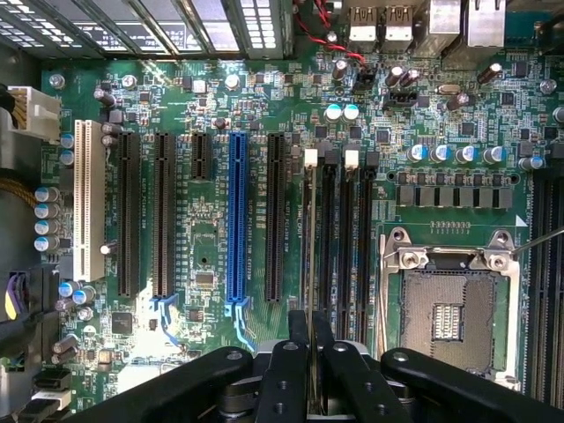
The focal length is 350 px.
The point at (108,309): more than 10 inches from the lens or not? no
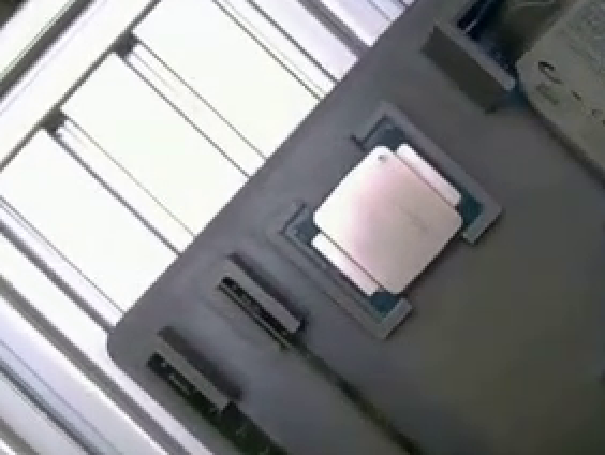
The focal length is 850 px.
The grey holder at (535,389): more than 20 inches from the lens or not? no
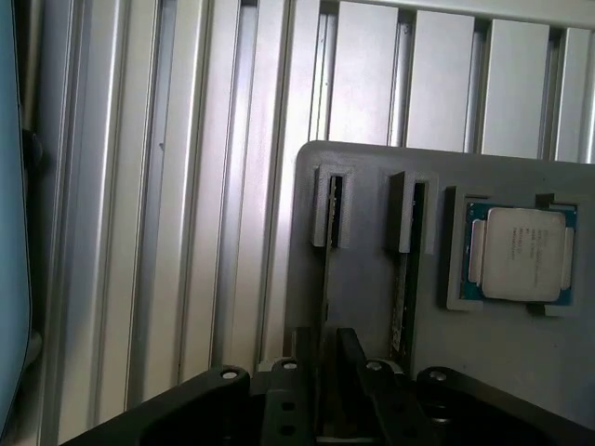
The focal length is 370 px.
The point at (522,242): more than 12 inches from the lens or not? no
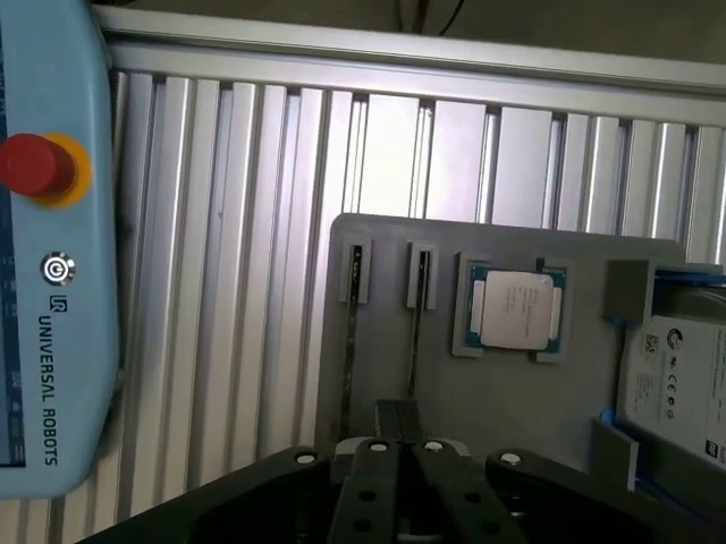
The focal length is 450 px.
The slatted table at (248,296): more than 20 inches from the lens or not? no
